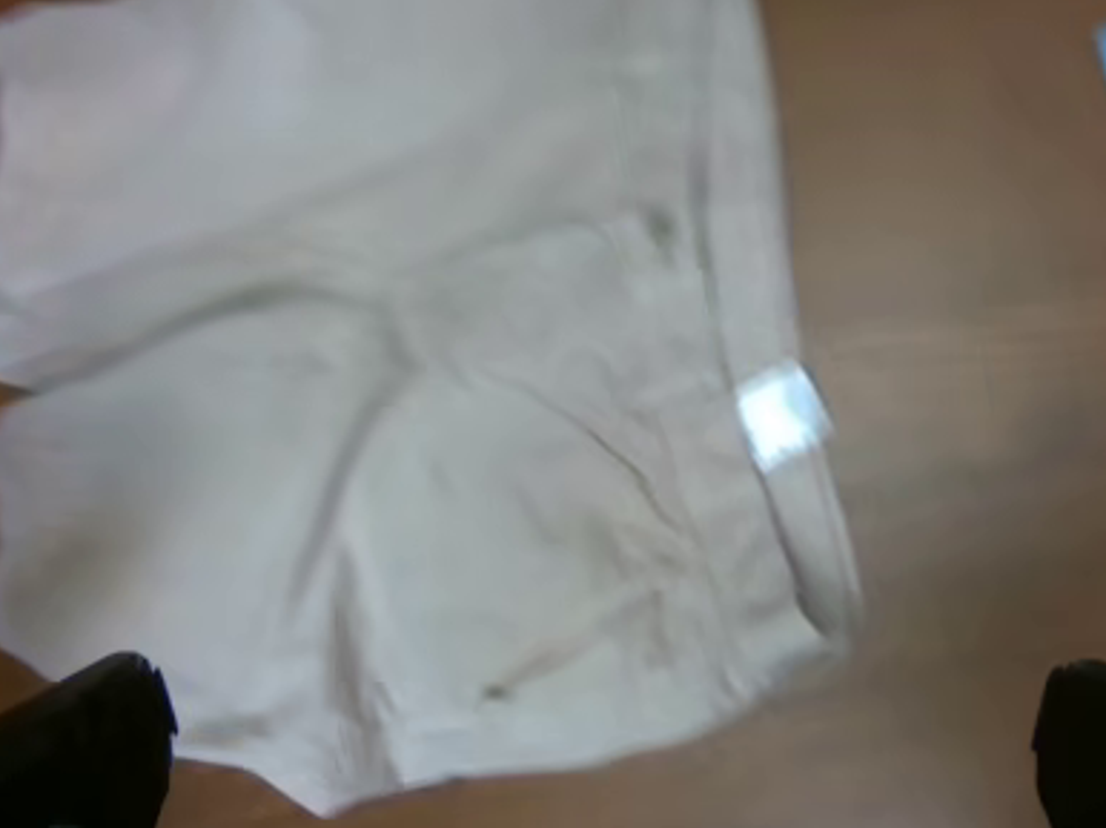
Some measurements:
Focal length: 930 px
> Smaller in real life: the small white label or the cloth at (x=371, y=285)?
the small white label
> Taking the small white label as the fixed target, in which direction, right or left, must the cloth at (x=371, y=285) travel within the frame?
right
